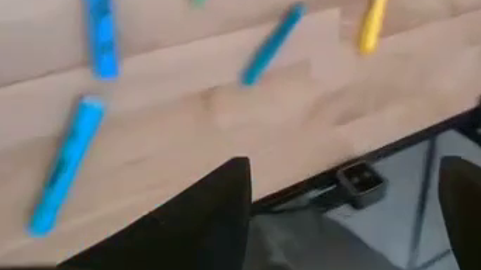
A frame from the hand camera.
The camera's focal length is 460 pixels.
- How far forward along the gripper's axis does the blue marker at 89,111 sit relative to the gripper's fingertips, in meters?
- 0.223 m
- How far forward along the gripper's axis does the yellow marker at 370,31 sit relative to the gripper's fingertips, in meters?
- 0.364 m
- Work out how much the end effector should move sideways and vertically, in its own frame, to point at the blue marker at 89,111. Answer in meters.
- 0.176 m to the left, 0.069 m down
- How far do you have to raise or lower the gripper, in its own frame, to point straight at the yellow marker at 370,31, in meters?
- 0.036 m down
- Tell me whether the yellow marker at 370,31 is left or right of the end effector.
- right
